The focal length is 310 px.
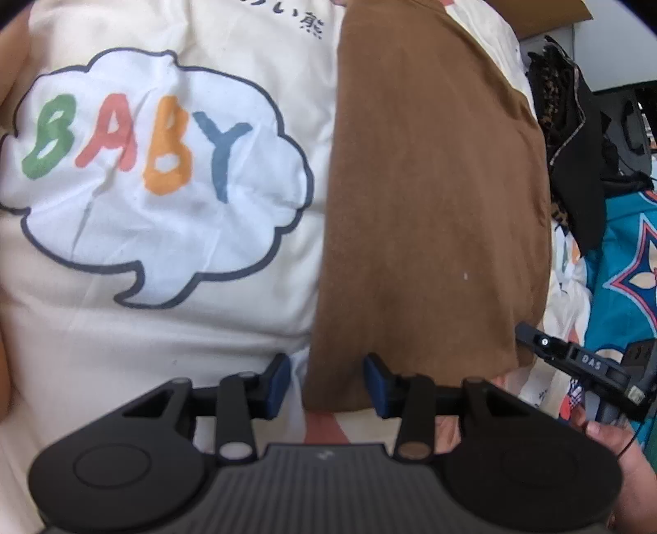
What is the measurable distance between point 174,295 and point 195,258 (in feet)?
0.098

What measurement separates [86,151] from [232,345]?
0.616 ft

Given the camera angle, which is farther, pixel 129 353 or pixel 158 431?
pixel 129 353

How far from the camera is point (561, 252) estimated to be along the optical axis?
0.359 meters

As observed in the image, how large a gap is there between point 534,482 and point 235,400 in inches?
3.29

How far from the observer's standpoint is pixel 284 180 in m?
0.234

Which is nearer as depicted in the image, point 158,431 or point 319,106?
point 158,431

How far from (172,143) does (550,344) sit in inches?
16.26

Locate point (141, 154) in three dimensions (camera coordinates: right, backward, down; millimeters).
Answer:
(-132, -171, -95)

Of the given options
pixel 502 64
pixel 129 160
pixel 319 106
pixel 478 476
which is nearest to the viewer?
pixel 478 476

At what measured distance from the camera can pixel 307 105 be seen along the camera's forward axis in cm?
24.8

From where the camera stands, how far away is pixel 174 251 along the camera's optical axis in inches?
7.42

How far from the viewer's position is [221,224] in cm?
20.6

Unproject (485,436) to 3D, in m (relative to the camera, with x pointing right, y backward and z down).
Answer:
(0.040, -0.062, 0.038)

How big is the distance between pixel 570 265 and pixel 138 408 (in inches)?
22.55

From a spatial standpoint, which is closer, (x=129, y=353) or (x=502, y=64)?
(x=129, y=353)

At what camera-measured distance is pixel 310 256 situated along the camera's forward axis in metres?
0.247

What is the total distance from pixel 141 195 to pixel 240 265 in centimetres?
9.0

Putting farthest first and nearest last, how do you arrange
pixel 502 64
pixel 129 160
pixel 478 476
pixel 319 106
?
pixel 502 64, pixel 319 106, pixel 129 160, pixel 478 476

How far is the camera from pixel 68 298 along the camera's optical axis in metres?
0.153

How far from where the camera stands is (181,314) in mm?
195

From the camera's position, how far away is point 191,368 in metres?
0.204

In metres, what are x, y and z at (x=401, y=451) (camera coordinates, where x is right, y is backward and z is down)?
(0.018, -0.062, 0.039)
